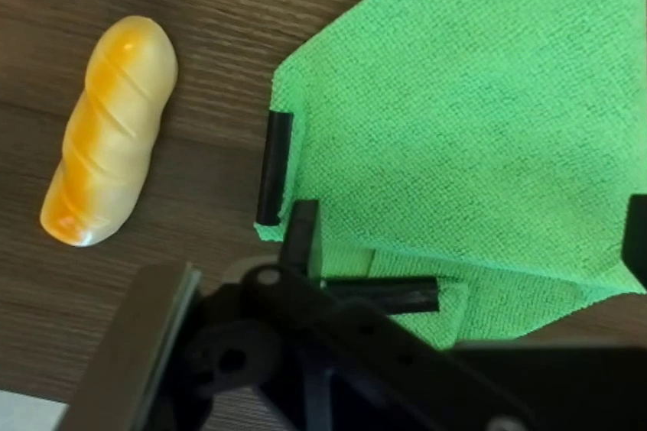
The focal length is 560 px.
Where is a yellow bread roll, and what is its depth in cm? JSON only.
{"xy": [110, 134], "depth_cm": 21.7}
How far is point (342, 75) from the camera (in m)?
0.22
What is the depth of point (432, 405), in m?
0.07
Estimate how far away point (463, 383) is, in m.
0.08
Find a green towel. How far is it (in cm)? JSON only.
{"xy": [487, 95], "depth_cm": 22.3}
